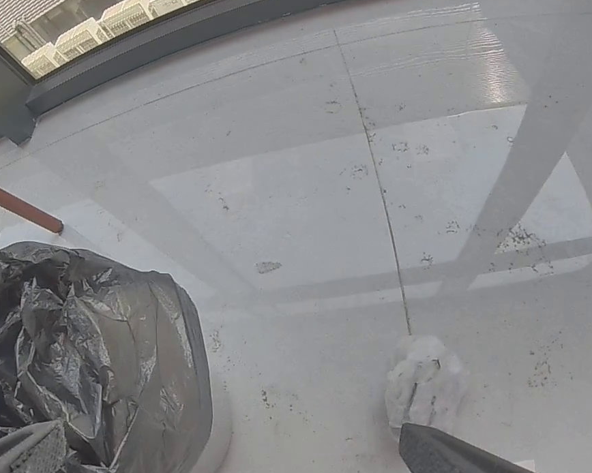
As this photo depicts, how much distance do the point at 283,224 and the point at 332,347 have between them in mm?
173

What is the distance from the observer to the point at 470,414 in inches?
13.20

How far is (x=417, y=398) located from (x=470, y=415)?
121mm

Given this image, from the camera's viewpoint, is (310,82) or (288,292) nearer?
(288,292)

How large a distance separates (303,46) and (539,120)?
16.30 inches

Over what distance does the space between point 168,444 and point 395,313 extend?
0.28m

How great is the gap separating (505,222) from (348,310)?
222 millimetres

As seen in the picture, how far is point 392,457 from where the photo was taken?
1.095 feet

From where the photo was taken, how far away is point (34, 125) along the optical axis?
75.3cm

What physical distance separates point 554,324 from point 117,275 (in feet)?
1.46

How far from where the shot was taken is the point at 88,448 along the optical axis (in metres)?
0.16

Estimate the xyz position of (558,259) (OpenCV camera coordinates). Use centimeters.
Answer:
(31.5, 2.3, 38.0)

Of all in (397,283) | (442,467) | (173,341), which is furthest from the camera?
(397,283)

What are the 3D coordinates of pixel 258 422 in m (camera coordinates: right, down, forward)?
(-0.039, 0.214, 0.374)

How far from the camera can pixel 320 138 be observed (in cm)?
52.1

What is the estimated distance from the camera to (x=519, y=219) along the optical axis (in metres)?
0.41

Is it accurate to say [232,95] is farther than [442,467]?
Yes

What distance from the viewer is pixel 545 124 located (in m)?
0.45

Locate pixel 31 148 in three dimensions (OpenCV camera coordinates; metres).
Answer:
(-0.646, -0.233, 0.715)

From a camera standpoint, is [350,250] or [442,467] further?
[350,250]

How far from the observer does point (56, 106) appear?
0.75m

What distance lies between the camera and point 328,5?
663mm

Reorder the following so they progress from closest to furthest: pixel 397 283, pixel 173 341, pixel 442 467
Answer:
pixel 442 467 → pixel 173 341 → pixel 397 283
